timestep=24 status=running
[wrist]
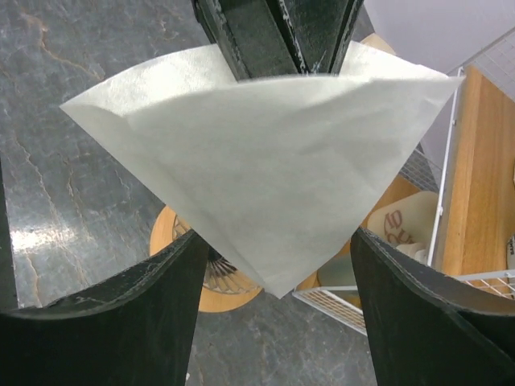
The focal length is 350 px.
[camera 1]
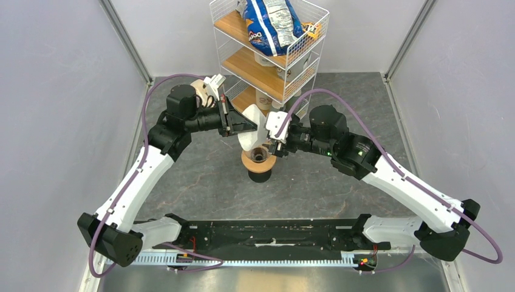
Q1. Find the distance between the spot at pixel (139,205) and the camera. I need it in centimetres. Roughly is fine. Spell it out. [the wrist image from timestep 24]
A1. Forty-six centimetres

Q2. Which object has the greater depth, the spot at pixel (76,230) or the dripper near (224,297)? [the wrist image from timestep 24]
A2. The spot at pixel (76,230)

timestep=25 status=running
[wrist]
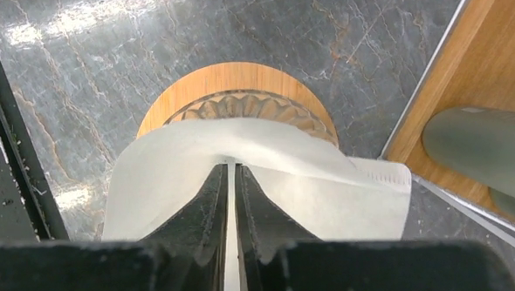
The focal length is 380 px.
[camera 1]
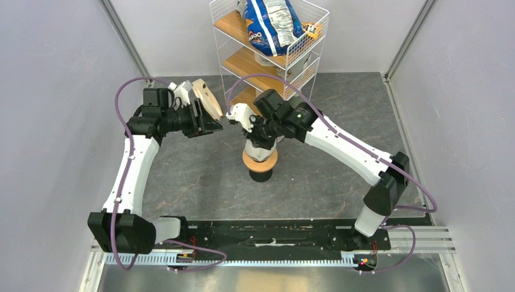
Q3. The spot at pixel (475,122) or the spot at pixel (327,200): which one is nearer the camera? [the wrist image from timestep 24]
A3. The spot at pixel (327,200)

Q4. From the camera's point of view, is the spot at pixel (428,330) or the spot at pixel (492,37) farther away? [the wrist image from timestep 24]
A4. The spot at pixel (492,37)

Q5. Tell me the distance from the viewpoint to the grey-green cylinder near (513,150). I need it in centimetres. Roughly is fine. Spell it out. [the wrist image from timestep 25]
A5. Twenty-six centimetres

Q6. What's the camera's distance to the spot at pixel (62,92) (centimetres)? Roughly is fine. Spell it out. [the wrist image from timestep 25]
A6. Thirty-four centimetres

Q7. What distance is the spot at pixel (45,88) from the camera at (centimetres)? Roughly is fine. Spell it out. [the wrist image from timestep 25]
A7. Thirty-three centimetres

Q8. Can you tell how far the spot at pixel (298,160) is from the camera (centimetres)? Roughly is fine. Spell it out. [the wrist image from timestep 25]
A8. Fourteen centimetres

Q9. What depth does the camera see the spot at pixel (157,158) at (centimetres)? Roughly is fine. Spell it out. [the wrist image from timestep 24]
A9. Eight centimetres

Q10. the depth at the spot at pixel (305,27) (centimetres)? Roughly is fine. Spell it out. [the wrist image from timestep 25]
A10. Thirty-five centimetres

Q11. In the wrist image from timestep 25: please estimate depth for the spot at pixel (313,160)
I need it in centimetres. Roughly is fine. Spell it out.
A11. Fourteen centimetres

